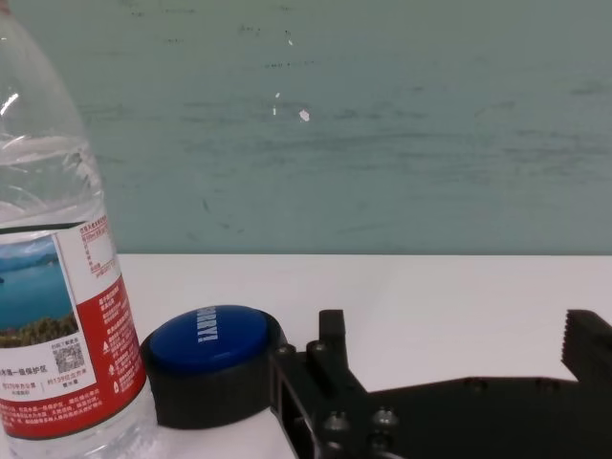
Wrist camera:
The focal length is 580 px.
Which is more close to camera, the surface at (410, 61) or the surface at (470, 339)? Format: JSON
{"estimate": "surface at (470, 339)"}
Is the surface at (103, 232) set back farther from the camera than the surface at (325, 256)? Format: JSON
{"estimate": false}
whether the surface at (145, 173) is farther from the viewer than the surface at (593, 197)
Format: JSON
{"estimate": true}
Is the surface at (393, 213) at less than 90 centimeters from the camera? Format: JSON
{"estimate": true}
